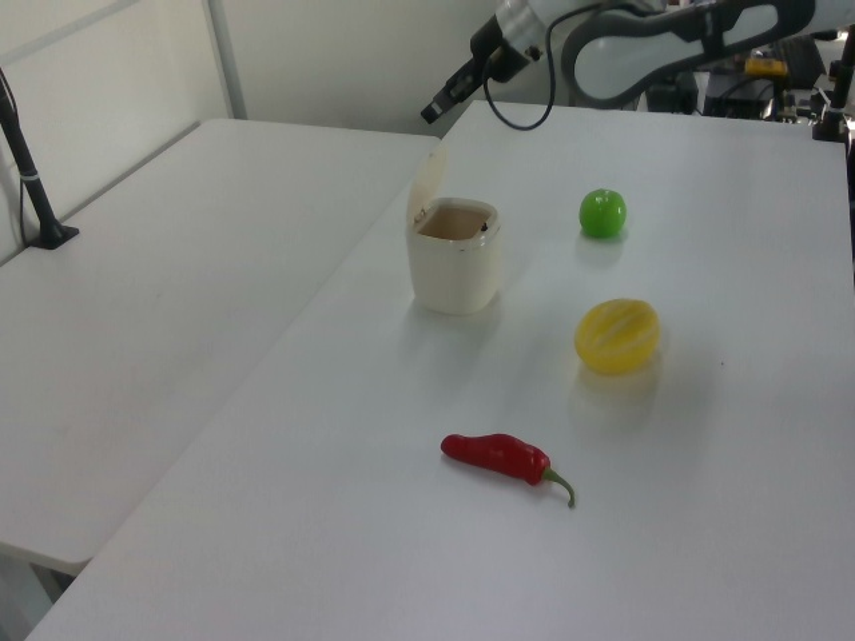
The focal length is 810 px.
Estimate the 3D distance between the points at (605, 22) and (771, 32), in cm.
16.7
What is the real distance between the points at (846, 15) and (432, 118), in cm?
51.7
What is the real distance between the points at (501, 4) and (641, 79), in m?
0.22
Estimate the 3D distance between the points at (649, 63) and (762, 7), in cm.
11.8
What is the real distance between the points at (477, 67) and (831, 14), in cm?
40.5
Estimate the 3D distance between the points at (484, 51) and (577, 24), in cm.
12.0
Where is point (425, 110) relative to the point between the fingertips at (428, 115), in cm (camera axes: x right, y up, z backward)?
-0.4, 0.5, 1.1
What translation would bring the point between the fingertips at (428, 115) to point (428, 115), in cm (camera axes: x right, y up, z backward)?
0.0, -0.4, 1.6
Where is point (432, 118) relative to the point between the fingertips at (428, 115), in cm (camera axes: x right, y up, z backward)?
0.6, -0.8, 1.7
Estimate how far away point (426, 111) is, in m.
1.13
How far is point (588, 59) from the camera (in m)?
0.88
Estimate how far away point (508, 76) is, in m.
1.04
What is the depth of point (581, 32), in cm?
89.2
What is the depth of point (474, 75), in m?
1.04
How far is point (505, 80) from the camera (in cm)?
105.2
